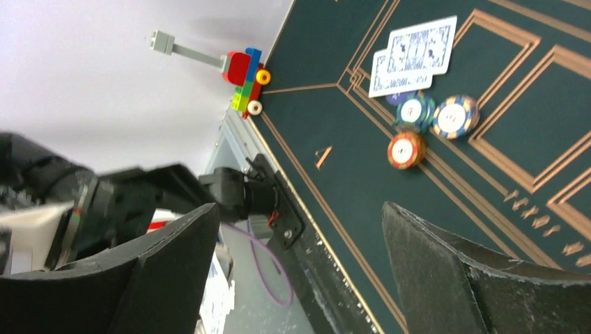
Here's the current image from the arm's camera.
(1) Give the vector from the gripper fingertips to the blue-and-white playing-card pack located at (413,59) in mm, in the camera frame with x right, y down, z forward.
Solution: (141, -164, 224)
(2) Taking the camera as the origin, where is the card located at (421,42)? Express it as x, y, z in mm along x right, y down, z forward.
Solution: (147, -157, 366)
